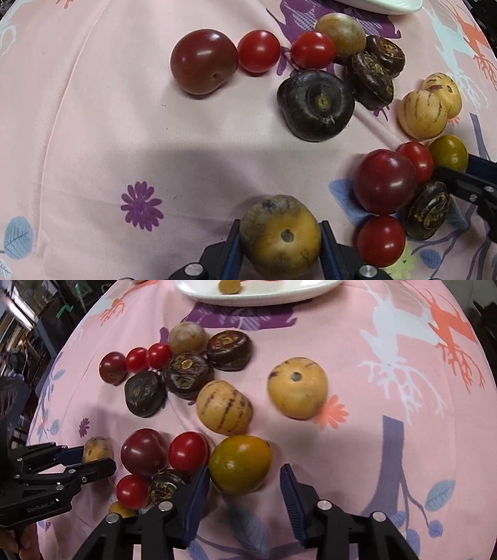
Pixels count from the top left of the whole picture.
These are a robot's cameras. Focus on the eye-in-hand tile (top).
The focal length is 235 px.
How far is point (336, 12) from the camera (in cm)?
14.8
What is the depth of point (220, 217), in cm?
12.3
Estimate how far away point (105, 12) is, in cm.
12.8
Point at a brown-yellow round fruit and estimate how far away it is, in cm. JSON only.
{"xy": [280, 236], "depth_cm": 10.0}
